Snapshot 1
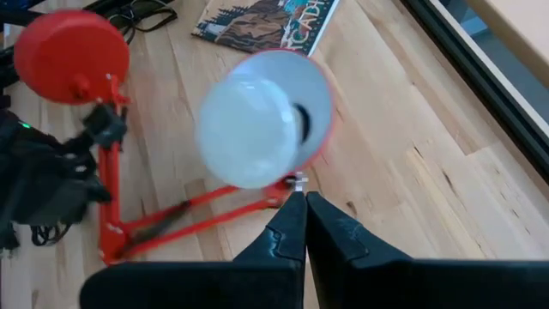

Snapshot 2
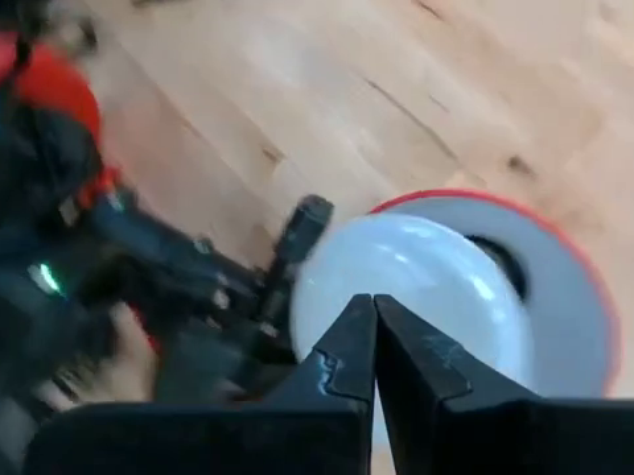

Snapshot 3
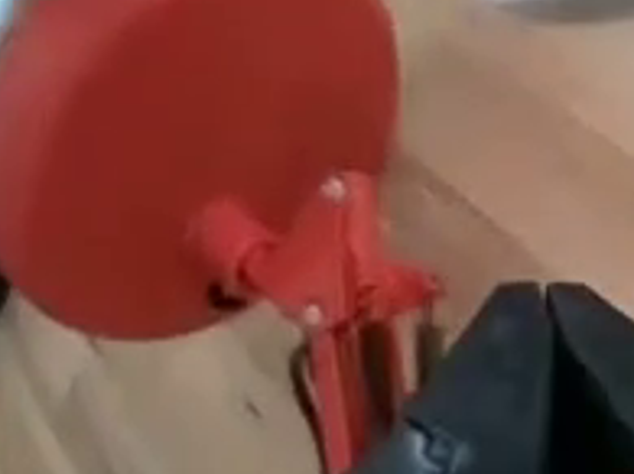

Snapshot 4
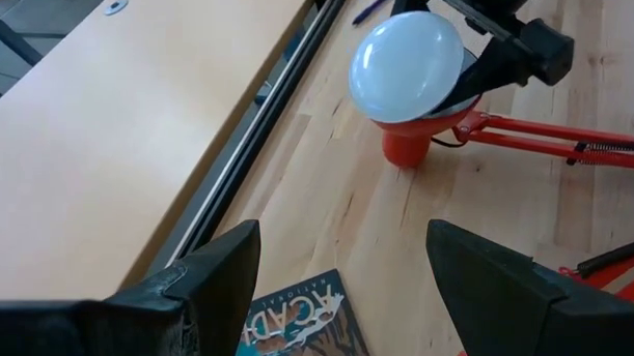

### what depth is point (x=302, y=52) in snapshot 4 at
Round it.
around 59 centimeters

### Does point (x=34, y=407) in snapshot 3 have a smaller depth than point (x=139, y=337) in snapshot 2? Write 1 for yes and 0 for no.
0

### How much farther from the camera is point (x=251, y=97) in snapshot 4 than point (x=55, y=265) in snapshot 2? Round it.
37 centimeters

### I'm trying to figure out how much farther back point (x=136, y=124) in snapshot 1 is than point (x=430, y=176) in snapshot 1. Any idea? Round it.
around 12 centimeters

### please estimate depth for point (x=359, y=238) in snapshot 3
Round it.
around 32 centimeters

